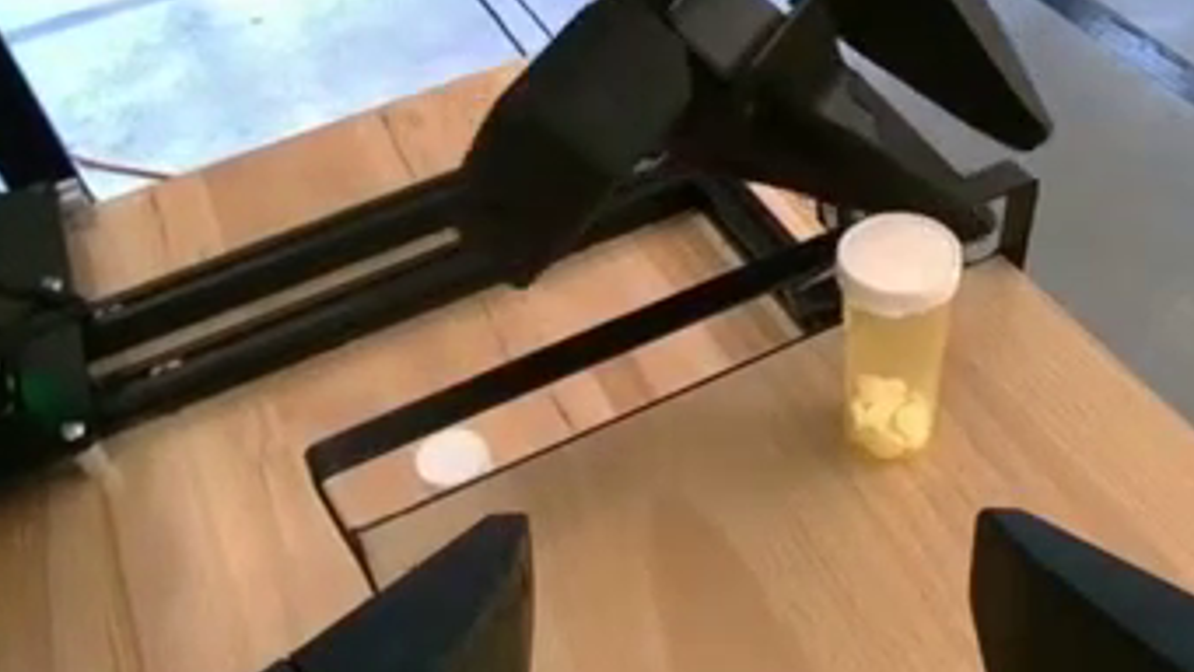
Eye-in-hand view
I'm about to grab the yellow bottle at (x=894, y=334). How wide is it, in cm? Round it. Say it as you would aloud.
two centimetres
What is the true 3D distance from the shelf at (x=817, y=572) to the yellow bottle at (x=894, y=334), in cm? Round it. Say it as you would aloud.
six centimetres
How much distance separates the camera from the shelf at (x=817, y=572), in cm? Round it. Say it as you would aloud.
twenty-six centimetres
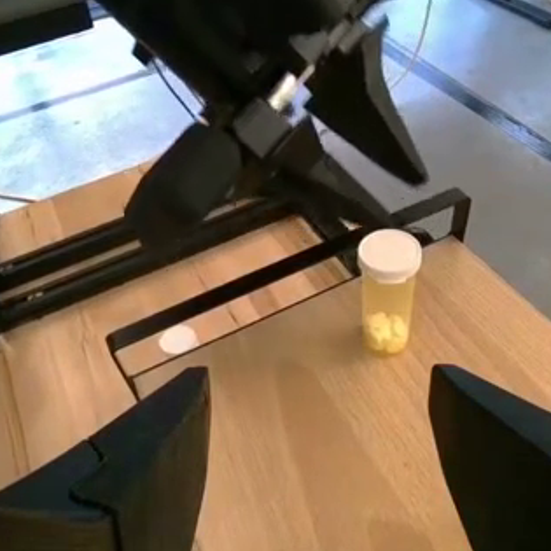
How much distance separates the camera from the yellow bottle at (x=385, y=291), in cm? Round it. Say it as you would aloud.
twenty-five centimetres
